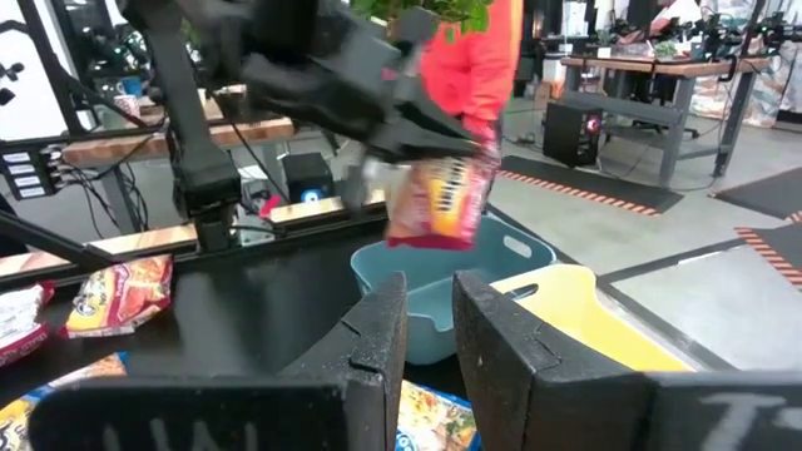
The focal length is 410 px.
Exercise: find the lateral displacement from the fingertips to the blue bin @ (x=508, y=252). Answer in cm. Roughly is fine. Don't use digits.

Right: thirteen centimetres

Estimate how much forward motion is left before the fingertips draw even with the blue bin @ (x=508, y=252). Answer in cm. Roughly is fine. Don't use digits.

Thirty-seven centimetres

